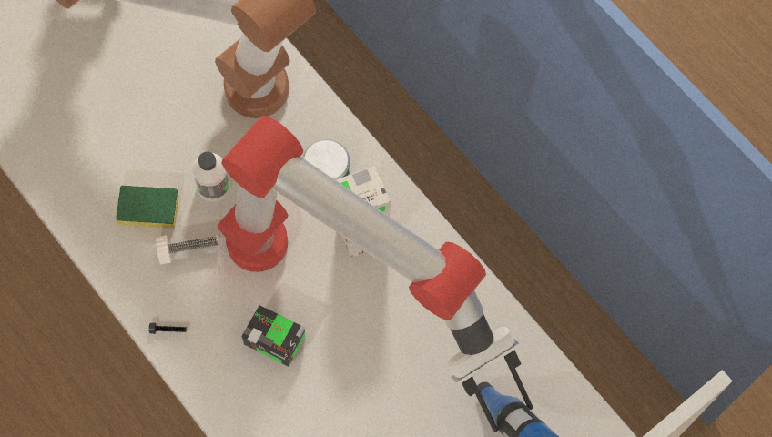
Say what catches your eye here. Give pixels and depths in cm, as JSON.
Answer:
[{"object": "bolt", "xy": [175, 248], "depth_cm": 238.9}]

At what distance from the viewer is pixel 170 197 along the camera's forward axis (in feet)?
7.966

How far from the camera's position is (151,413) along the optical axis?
2.933 m

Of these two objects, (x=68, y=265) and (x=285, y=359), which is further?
(x=68, y=265)

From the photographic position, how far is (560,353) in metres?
2.361

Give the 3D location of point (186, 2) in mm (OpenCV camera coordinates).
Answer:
(-319, -345, 2203)

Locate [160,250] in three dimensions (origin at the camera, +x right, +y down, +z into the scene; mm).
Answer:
(-387, 55, 2370)

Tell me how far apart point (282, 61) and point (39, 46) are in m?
0.485

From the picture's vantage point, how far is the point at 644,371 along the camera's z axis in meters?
2.982

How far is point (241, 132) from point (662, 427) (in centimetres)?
101.8

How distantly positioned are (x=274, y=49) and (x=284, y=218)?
0.284 metres

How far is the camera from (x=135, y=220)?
241.1 cm

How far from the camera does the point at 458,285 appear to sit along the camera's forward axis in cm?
206.4

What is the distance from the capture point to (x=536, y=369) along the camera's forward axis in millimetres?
2350

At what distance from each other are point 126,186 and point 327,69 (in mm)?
914

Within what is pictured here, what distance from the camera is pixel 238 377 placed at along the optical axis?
2.337m

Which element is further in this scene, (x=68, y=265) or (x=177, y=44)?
(x=68, y=265)

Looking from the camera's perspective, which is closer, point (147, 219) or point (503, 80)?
point (147, 219)
